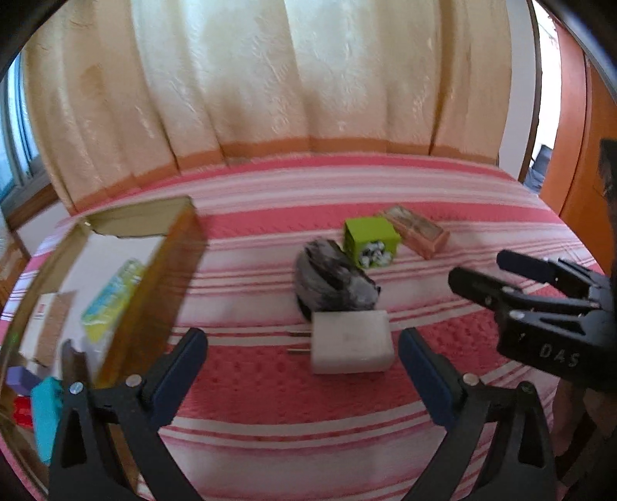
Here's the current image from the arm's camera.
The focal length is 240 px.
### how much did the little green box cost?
can't tell its price from the photo.

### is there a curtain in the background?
yes, there is

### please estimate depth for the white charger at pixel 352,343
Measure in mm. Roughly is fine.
Around 125 mm

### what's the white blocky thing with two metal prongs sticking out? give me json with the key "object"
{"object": "charger"}

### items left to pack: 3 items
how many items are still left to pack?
3 items

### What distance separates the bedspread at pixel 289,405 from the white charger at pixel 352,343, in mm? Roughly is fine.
Around 52 mm

